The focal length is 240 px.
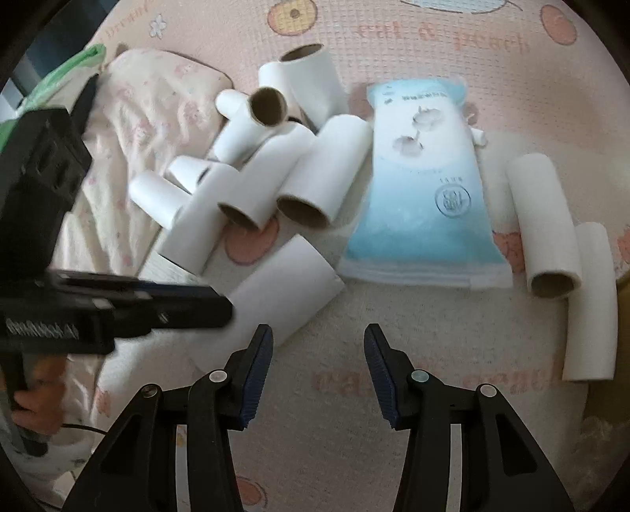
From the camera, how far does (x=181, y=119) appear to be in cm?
26.1

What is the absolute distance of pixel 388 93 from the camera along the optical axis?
0.16 meters

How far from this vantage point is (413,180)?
0.13 metres

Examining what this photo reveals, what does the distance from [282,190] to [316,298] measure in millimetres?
78

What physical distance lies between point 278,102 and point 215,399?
221mm

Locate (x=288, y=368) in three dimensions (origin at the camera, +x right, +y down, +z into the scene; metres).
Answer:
(-0.018, 0.067, 0.148)

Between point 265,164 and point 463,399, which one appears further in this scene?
point 265,164

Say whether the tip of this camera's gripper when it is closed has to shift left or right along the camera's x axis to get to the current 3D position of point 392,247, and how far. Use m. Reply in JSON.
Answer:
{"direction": "right", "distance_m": 0.045}

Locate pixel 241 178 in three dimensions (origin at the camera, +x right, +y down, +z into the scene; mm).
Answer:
(-61, -71, 182)

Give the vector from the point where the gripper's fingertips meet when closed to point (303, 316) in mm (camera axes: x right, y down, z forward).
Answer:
(-9, -5, 18)

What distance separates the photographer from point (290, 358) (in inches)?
5.91

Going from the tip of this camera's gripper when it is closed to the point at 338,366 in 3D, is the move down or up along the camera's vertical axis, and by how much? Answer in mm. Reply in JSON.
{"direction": "down", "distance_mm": 25}

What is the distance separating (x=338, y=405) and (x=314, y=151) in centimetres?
17.9

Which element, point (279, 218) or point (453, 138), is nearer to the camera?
point (453, 138)

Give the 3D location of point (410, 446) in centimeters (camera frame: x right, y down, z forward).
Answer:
(2.7, 5.1, 5.1)

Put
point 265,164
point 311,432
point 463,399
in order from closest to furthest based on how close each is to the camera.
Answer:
1. point 463,399
2. point 311,432
3. point 265,164

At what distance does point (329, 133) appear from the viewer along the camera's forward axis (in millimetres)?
176

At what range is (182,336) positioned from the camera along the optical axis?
0.601 ft

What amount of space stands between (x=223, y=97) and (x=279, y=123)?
0.18 m

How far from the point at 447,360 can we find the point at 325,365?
0.245 ft

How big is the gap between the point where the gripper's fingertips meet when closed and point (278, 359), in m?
0.04

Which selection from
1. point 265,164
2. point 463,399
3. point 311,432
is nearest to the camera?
point 463,399

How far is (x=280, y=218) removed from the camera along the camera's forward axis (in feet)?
0.65

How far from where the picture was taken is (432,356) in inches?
4.87

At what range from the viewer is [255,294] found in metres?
0.14

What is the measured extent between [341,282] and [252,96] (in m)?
0.17

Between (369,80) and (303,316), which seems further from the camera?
(369,80)
